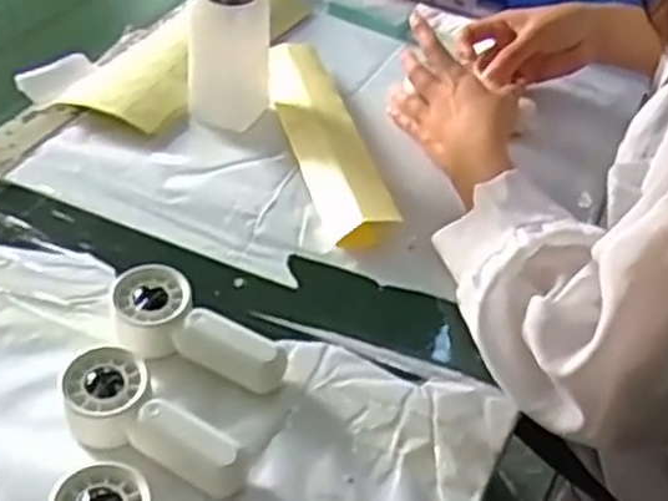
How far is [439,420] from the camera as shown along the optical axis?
508mm

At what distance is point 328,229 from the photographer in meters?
0.62

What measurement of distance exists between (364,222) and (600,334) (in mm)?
194

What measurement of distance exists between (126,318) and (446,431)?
0.643 feet

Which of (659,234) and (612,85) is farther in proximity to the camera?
(612,85)

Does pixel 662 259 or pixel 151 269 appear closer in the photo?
pixel 662 259

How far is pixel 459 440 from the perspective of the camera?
0.50 metres

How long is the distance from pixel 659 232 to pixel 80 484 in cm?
31.6

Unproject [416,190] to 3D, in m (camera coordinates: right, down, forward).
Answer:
(0.063, -0.046, 0.669)

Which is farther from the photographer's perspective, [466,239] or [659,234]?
[466,239]

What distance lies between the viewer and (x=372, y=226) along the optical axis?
0.62m

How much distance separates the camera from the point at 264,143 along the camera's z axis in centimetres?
70.3

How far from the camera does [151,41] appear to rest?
2.505 ft

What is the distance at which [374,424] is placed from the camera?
0.50 meters

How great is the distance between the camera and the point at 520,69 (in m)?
0.78

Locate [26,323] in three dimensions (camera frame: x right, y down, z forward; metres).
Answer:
(-0.186, 0.044, 0.538)

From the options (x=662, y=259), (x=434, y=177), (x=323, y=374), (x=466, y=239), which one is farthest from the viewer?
(x=434, y=177)

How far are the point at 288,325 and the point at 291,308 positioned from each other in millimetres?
20

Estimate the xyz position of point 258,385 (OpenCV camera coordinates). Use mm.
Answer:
(-43, 77, 501)

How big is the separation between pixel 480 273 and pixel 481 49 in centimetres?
31.4

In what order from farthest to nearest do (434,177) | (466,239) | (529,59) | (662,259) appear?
(529,59) > (434,177) > (466,239) > (662,259)

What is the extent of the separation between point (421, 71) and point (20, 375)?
394 millimetres

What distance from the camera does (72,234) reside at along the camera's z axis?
1.990 ft
